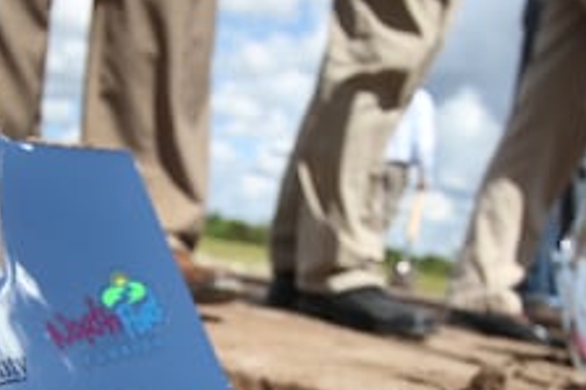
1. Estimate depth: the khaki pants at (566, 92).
226.4cm.
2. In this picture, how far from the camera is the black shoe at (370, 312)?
193.2cm.
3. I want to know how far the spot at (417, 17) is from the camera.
185.0cm.
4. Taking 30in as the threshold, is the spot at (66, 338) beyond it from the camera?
Yes.
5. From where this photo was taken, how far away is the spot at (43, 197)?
111.8cm.
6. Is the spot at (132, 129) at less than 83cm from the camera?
No.
